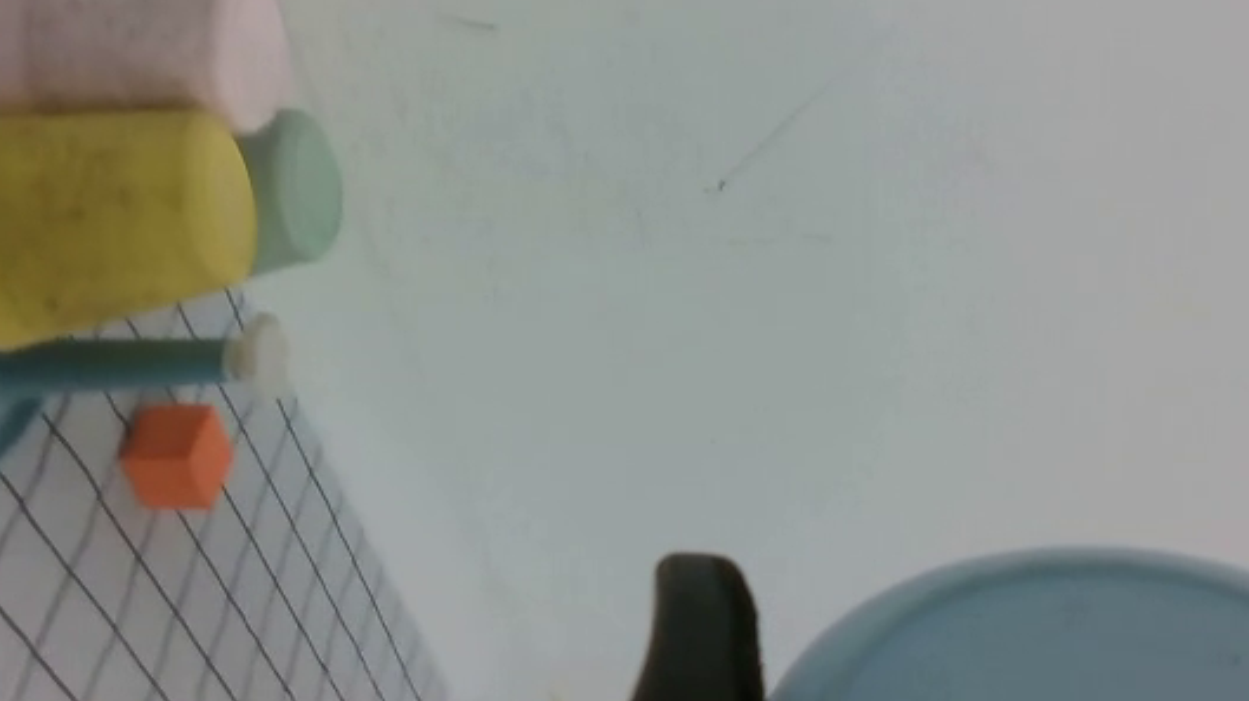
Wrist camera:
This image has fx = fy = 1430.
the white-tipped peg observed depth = 0.561 m
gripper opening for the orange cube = 0.055 m
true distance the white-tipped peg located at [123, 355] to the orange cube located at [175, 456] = 0.170 m
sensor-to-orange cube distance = 0.720 m
